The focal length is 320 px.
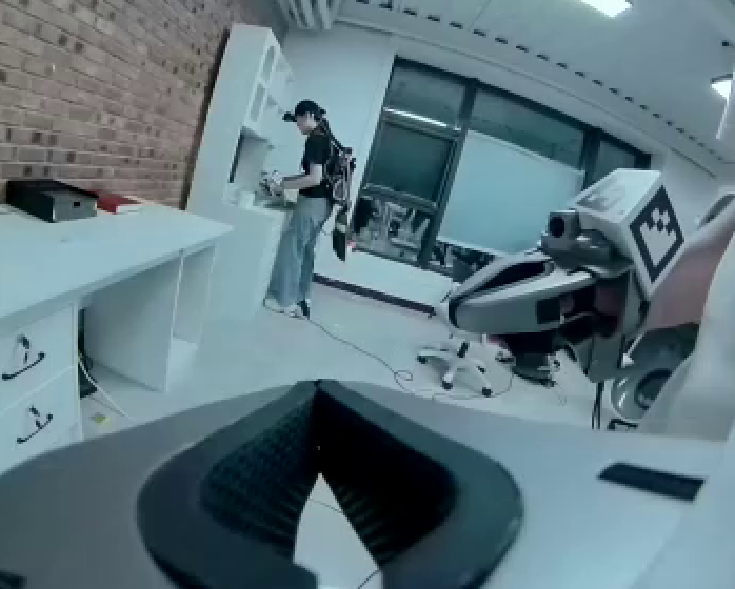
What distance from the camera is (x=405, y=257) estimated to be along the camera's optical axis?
3.51 metres

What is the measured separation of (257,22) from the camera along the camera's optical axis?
1804mm

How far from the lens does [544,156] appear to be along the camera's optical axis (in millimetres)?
3343

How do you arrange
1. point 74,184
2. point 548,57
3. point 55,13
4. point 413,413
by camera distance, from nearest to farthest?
point 413,413 → point 55,13 → point 74,184 → point 548,57

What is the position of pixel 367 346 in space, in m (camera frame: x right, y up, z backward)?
(0.003, -0.378, -2.378)

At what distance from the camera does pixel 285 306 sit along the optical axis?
2483 mm

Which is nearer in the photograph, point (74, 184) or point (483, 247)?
point (74, 184)

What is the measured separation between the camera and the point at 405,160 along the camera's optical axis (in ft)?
10.54

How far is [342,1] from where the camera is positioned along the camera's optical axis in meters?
2.30

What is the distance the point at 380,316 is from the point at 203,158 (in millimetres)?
2008

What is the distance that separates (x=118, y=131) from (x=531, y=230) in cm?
399.9

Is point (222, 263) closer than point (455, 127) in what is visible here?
Yes

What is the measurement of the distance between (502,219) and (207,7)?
11.382 ft

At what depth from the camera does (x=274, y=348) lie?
192.6cm

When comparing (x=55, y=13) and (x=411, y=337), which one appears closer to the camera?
(x=55, y=13)

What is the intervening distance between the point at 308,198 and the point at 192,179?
2.564 ft

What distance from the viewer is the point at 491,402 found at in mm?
2125

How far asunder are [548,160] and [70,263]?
425.9 cm

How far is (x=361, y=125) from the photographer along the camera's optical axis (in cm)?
281.6

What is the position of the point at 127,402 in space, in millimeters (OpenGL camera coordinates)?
(-952, -500, -1095)

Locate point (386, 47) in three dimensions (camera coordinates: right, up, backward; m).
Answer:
(0.283, 2.432, -2.585)

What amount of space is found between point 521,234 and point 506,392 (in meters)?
2.04

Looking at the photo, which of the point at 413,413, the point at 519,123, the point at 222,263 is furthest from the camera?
the point at 519,123
